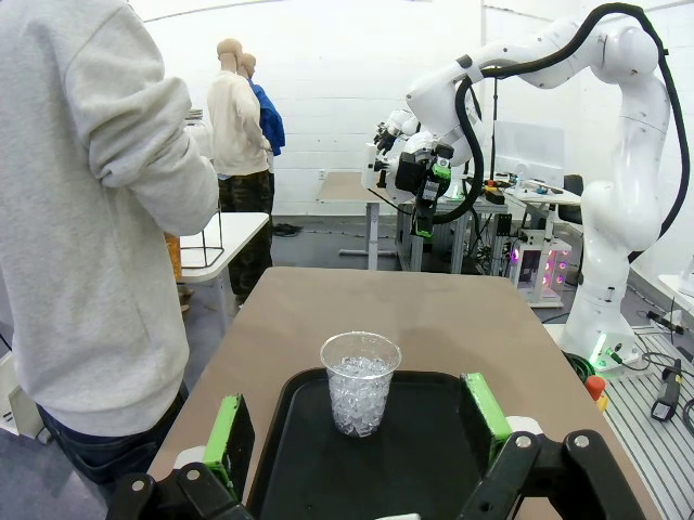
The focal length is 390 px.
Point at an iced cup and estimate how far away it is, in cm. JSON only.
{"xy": [359, 381], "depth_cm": 39.8}
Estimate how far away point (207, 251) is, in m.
0.985
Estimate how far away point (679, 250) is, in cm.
214.5
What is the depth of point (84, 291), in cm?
37.2
